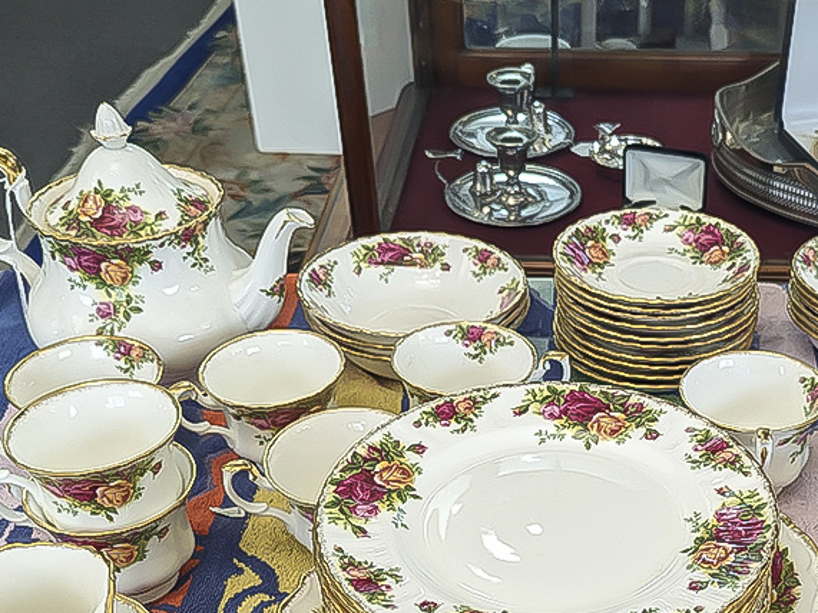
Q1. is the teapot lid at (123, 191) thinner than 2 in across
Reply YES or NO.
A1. NO

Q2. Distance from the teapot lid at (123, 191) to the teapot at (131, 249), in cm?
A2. 4 cm

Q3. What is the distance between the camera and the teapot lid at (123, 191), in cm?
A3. 96 cm

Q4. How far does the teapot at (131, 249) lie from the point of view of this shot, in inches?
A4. 38 in

